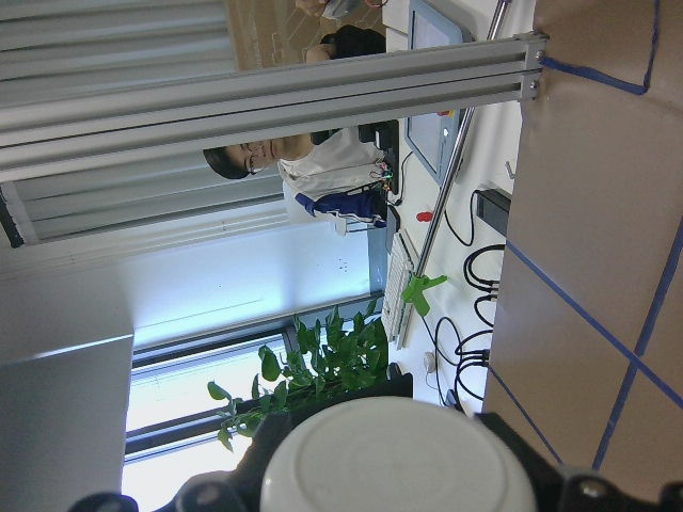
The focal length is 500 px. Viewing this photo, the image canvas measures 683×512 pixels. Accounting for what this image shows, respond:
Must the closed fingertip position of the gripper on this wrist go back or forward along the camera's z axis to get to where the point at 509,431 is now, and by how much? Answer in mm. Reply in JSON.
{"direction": "back", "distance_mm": 24}

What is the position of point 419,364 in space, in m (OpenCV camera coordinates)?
(0.215, 0.307, 1.405)

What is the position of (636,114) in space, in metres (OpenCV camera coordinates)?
(0.255, -0.123, 0.430)

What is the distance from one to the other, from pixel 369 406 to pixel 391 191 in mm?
1183

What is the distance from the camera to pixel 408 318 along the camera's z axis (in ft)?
4.638

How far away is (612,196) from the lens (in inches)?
18.78

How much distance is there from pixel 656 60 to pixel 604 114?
2.76 inches

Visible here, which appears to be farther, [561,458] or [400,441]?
[561,458]

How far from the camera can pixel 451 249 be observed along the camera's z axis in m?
1.037

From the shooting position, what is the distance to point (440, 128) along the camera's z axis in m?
0.903

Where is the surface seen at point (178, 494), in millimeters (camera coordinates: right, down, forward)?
(-35, 51, 107)

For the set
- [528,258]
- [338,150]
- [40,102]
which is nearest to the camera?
[40,102]

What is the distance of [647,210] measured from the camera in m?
0.441

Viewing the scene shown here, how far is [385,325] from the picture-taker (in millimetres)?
1570

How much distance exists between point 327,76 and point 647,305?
370mm

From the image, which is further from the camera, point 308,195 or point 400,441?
point 308,195

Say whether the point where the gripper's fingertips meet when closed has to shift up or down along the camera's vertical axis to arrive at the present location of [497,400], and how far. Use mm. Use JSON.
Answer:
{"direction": "down", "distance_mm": 177}

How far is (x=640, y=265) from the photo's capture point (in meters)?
0.461

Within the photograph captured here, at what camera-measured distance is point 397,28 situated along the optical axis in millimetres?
1078

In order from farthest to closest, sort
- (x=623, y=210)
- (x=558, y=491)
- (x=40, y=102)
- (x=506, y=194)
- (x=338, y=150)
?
(x=338, y=150)
(x=506, y=194)
(x=623, y=210)
(x=40, y=102)
(x=558, y=491)

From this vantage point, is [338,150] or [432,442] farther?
[338,150]

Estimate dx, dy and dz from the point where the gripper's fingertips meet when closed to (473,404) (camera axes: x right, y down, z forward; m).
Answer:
(0.253, 0.246, 0.853)

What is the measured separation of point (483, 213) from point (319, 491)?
759 millimetres

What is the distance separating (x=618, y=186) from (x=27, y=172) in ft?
1.751

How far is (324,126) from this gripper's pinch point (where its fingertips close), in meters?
0.381

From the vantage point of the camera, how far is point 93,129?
1.396ft

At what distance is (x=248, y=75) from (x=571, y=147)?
0.335 metres
